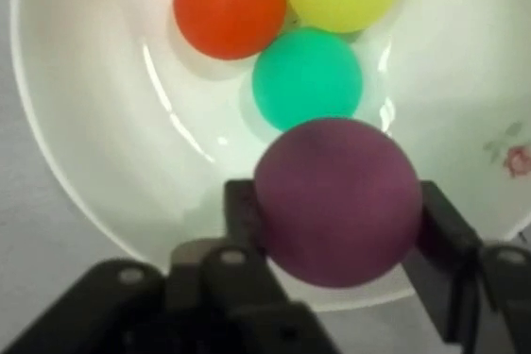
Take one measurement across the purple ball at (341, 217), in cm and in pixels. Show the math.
True size ≈ 4.0 cm
Edges: (326, 119), (353, 287)
Size in the image = √((353 - 326)² + (287 - 119)²) = 170 px
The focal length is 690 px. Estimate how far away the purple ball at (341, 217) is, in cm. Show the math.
Distance = focal length · true size / size in the image = 690 · 4.0 / 170 = 16.2 cm
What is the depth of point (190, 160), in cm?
27.0
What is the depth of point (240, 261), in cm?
12.5
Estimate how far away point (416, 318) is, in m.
0.318
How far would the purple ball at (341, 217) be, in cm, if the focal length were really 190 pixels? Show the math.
Distance = focal length · true size / size in the image = 190 · 4.0 / 170 = 4.5 cm
